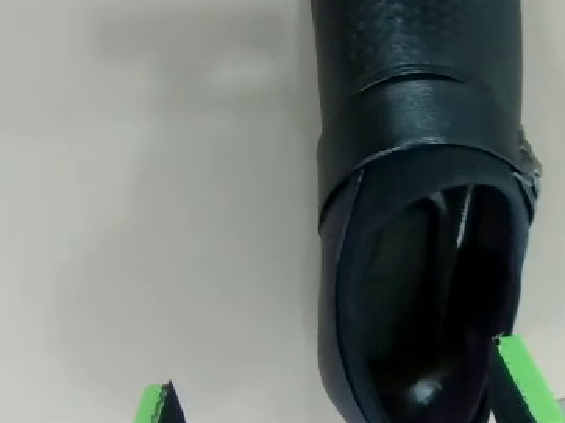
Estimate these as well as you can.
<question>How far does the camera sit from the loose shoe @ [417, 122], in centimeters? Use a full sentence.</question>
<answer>Along the camera's viewing axis, the loose shoe @ [417, 122] is 16.0 cm out.</answer>
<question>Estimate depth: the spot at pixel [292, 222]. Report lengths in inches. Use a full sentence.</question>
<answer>From the lens, the spot at pixel [292, 222] is about 10.1 in away.</answer>
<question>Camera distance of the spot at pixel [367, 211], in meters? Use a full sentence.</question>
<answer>The z-distance from the camera to the spot at pixel [367, 211] is 0.164 m.</answer>
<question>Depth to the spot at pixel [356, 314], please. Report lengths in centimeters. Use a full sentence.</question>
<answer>From the viewpoint of this photo, the spot at pixel [356, 314] is 17.8 cm away.</answer>
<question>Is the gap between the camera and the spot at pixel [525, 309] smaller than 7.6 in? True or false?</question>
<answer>false</answer>
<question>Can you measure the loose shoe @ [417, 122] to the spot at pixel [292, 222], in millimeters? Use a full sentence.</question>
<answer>The actual distance between the loose shoe @ [417, 122] and the spot at pixel [292, 222] is close to 107 mm.</answer>
